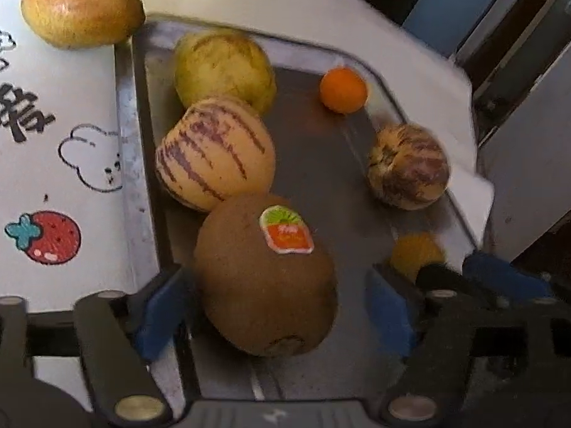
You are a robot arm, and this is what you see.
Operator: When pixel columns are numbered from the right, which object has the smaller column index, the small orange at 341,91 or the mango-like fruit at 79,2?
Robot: the small orange
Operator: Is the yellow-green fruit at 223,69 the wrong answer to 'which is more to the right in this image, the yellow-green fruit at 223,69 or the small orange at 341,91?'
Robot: yes
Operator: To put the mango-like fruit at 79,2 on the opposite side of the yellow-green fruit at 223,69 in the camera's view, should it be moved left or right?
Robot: right
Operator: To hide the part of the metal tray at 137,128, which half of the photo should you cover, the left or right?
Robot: left
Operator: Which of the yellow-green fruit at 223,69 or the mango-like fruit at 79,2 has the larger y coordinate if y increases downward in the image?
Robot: the yellow-green fruit
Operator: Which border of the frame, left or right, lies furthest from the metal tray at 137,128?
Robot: right
